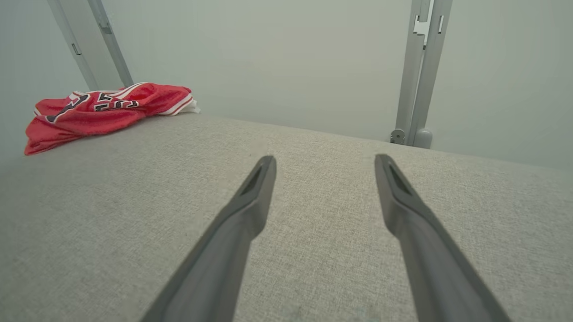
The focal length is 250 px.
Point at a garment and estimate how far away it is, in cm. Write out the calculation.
Pixel: (104, 111)
Edges: (101, 91), (111, 132)
Span in pixels = sqrt((111 - 101)**2 + (132 - 91)**2) = 42 px
Actual span ~ 7.1 cm
Distance from the camera = focal length * actual span / span in pixels = 250 * 7.1 / 42 = 42.3 cm
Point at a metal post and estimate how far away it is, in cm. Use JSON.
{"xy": [423, 57], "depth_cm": 55.0}
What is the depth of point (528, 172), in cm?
28.8
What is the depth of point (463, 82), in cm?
54.4
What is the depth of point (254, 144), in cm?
35.3
